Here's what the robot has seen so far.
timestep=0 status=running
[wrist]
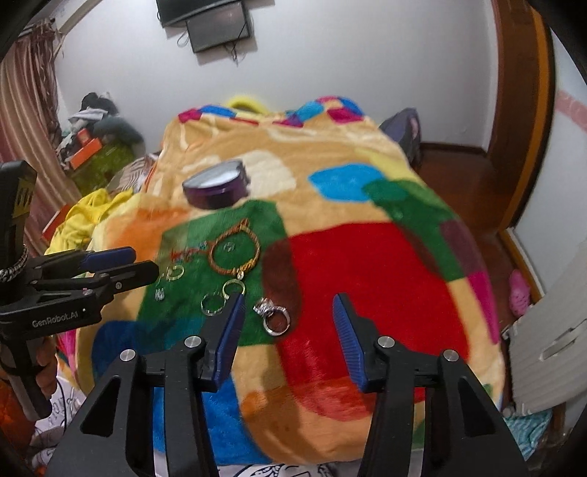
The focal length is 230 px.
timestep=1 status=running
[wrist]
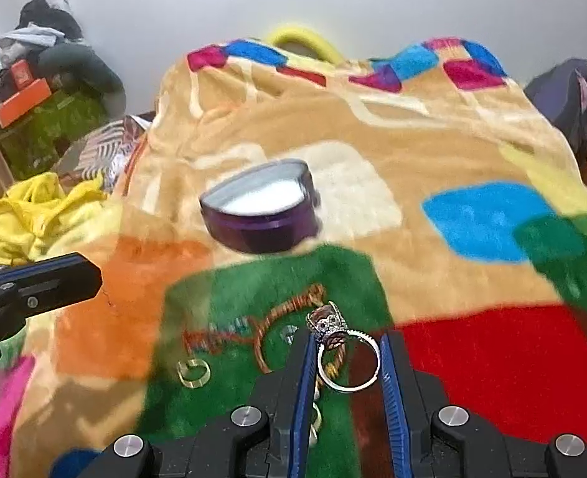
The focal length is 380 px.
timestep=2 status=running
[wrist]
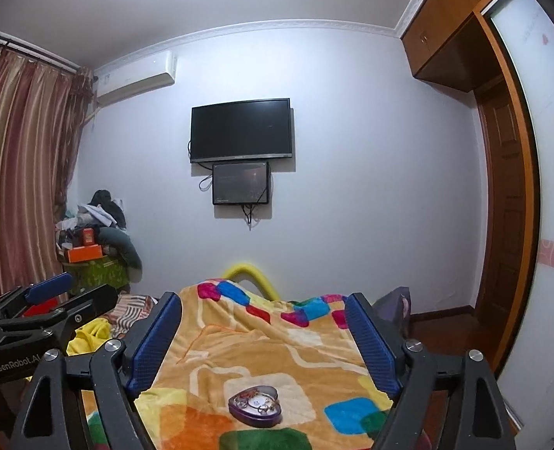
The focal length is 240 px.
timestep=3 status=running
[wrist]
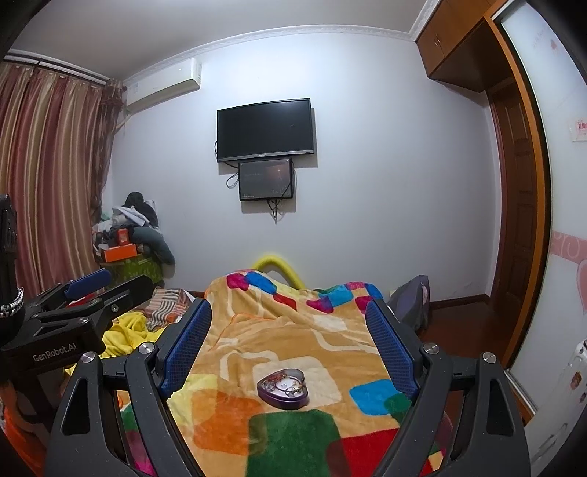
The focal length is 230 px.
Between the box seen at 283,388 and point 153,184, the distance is 199.8 centimeters.
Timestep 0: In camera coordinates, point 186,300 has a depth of 18.0 centimeters.
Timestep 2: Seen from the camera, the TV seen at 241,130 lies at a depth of 155.6 centimeters.
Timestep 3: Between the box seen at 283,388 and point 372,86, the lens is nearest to the box seen at 283,388.
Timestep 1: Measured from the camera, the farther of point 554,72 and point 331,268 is point 554,72.
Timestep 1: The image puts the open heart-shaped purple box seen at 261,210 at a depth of 28.5 centimeters.
